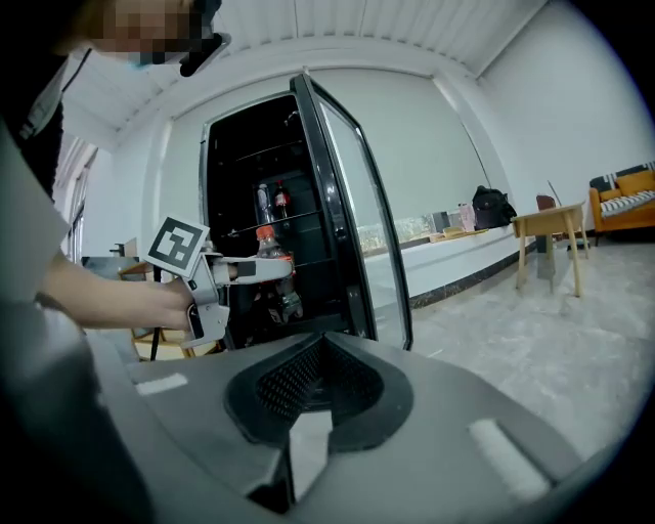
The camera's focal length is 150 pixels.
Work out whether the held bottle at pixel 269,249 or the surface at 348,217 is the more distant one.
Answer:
That's the surface at 348,217.
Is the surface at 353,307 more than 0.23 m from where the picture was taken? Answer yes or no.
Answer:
yes
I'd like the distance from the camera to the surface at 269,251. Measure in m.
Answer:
It's roughly 0.23 m from the lens.
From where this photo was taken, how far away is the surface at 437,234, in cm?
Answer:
The surface at 437,234 sits about 114 cm away.
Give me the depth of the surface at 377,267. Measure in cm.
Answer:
It's about 48 cm away.
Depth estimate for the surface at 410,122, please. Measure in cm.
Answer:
Around 111 cm.
